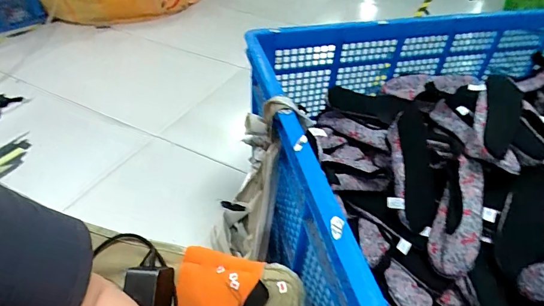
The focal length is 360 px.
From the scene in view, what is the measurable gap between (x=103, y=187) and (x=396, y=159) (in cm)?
115.8

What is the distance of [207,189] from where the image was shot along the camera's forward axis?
130.7 centimetres

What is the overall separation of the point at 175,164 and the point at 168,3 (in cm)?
140.3

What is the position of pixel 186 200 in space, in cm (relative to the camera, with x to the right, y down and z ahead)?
(-32.6, 17.8, 136.5)

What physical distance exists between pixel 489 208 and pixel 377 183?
0.742 ft

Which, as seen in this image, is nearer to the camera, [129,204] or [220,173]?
[220,173]

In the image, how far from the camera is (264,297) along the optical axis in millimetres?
448

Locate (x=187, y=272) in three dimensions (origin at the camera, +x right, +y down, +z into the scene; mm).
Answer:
(-122, 171, 518)

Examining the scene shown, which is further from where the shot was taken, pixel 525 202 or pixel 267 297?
pixel 525 202

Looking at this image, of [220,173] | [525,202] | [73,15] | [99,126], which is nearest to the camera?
[525,202]

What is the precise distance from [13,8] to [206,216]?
5.962 ft

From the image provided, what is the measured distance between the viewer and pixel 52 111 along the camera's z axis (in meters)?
1.449

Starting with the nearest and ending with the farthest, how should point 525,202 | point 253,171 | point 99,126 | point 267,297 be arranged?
point 267,297, point 253,171, point 525,202, point 99,126

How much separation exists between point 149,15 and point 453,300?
88.57 inches

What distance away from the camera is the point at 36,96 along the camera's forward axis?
1.488 meters

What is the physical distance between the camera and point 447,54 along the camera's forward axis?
91.6 cm

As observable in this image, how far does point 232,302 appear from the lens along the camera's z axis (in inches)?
18.06

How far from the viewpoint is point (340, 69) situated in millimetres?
842

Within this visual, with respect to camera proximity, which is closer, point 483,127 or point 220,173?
point 483,127

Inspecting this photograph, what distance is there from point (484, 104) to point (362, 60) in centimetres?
27.7

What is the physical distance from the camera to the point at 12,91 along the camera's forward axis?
1.515 meters

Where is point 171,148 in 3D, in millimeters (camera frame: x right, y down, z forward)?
(-365, -16, 1309)

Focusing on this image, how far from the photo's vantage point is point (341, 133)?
85.2 centimetres
